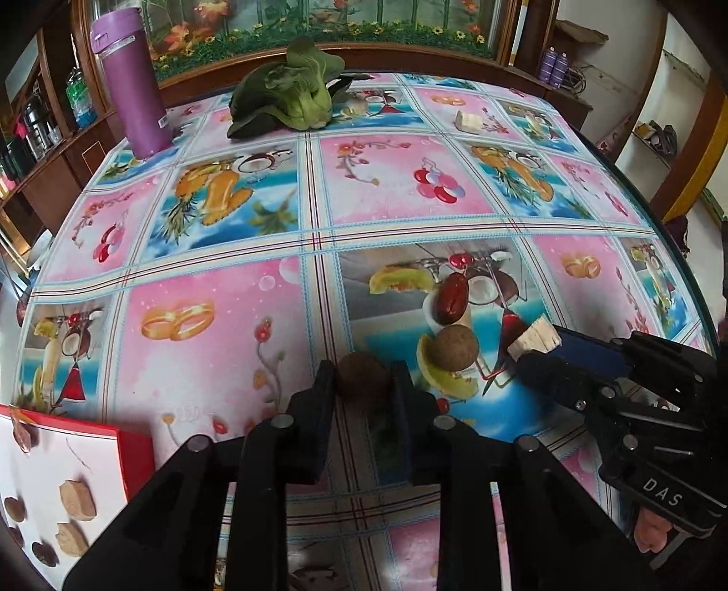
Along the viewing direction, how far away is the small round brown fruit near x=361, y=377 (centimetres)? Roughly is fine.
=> Around 11 cm.
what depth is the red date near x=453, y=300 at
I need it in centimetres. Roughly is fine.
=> Around 14 cm.
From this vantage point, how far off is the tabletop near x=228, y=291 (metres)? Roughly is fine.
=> Around 0.15 m.
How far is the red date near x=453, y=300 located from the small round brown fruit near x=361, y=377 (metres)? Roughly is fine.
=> Around 0.06 m.
